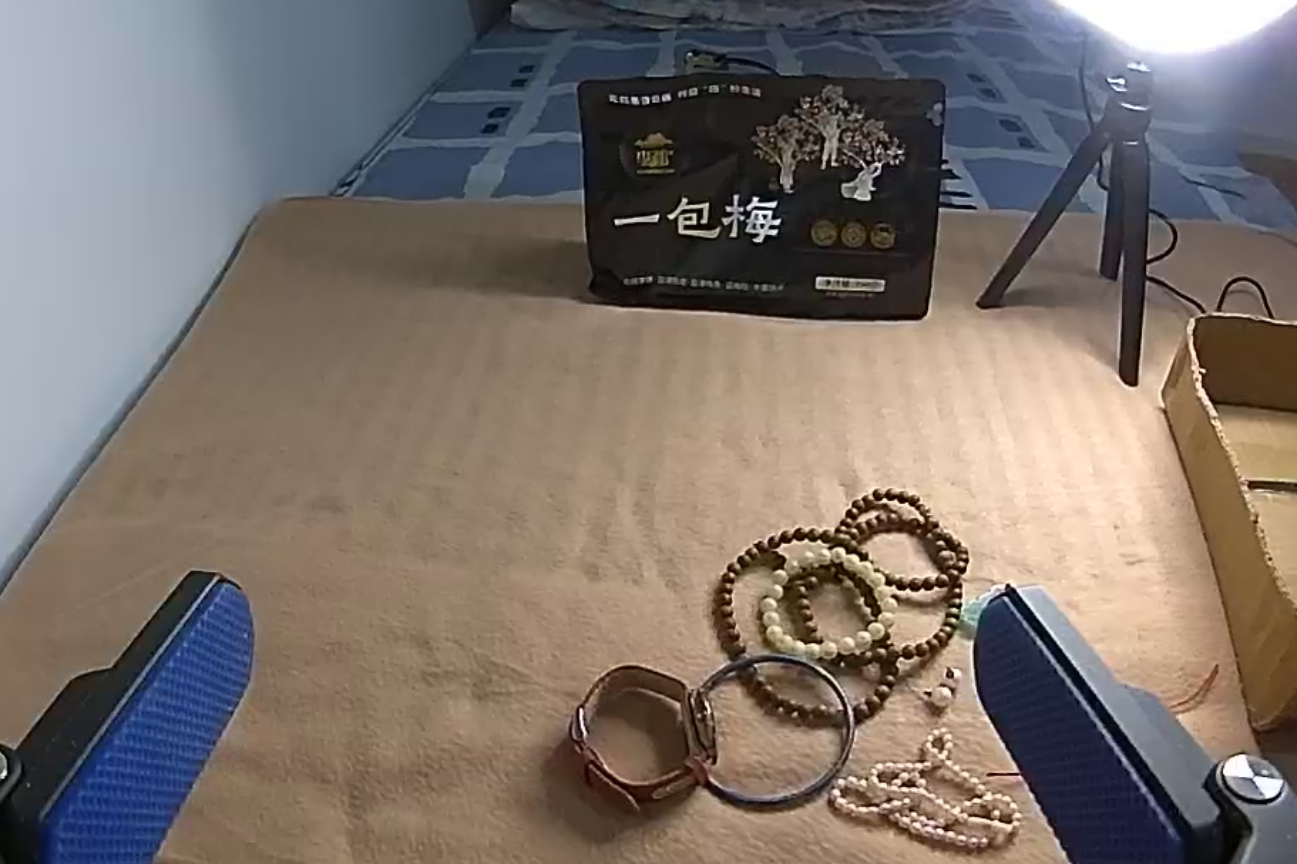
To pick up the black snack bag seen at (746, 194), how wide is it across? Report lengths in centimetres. That'd be about 15.7 cm.
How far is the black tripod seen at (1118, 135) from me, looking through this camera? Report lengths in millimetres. The camera is 487 mm from the black tripod seen at (1118, 135).
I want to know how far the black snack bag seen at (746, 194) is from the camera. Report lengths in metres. Somewhere near 0.569 m.
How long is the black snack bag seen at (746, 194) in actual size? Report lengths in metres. That's around 0.233 m.
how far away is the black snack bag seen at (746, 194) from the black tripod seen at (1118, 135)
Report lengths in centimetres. About 25.4 cm apart.
